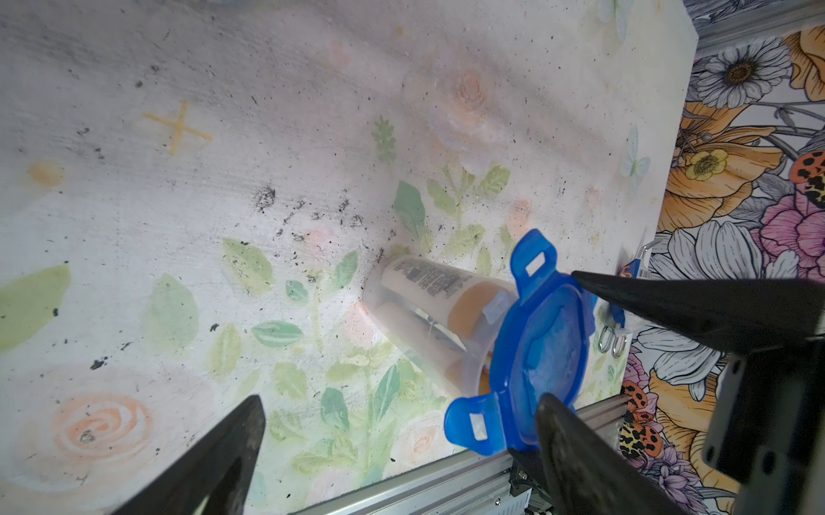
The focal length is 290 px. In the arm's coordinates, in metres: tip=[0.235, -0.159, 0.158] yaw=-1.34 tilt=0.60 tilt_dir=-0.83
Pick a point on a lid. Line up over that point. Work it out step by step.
Lid: at (540, 352)
Where the gripper would land: (302, 286)
Gap right in the image ≈ 0.084 m
Gap up in the image ≈ -0.009 m
Image right, in the arm's axes = (cos(yaw), sin(yaw)) = (cos(-1.34), sin(-1.34)) = (0.229, -0.973)
Image up, in the arm's axes = (-sin(yaw), cos(yaw)) = (0.973, 0.229)
Move = gap right × image right + gap up × image up = 0.084 × (0.229, -0.973) + (-0.009) × (0.973, 0.229) = (0.010, -0.084) m
Goal = tip + move = (0.235, -0.159) + (0.010, -0.084) = (0.245, -0.243) m
Distance to move = √(0.010² + (-0.084)²) = 0.085 m
Lined up already (within 0.02 m)? 0.085 ≥ 0.02, so no
